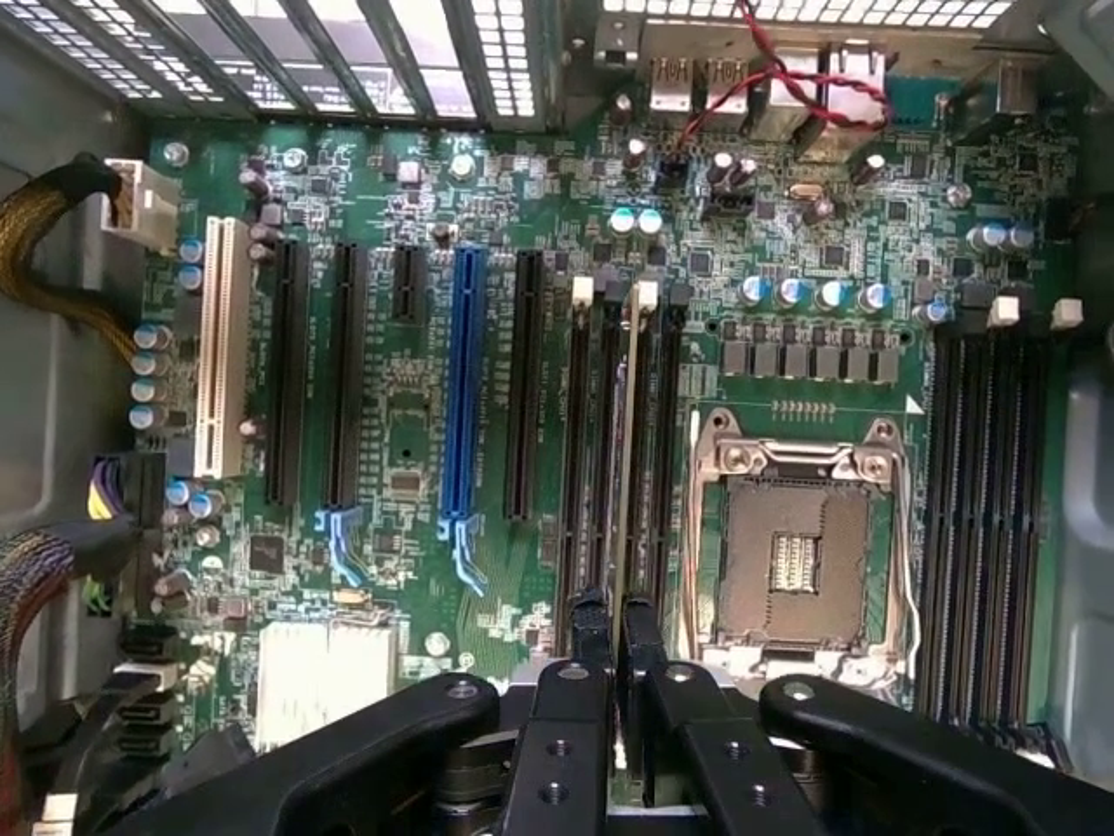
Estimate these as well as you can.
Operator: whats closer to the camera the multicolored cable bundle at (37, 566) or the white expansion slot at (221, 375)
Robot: The multicolored cable bundle.
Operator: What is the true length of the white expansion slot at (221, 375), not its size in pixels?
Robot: Roughly 8.4 cm.
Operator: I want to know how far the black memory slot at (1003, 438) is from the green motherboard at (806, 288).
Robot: Roughly 8.2 cm.
